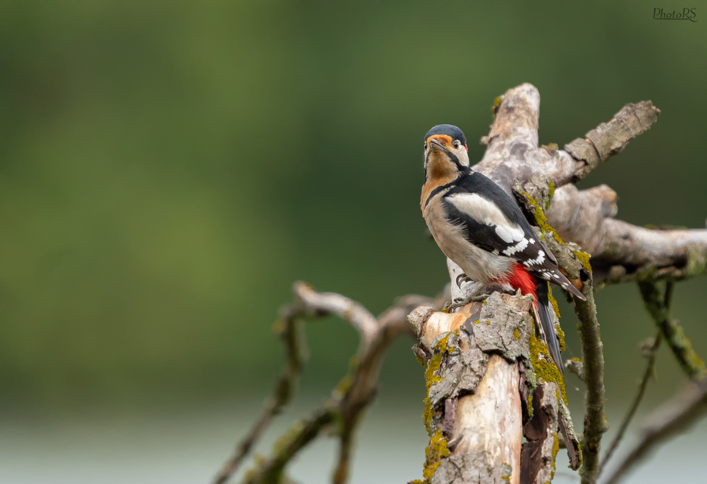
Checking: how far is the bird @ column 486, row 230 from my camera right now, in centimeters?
Around 70.8 cm.
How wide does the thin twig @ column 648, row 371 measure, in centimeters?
Around 0.6 cm.
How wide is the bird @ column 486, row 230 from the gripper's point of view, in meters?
Around 0.064 m.
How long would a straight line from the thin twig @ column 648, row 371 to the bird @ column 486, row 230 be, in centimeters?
Around 22.5 cm.
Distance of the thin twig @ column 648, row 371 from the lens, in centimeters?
Around 82.1 cm.
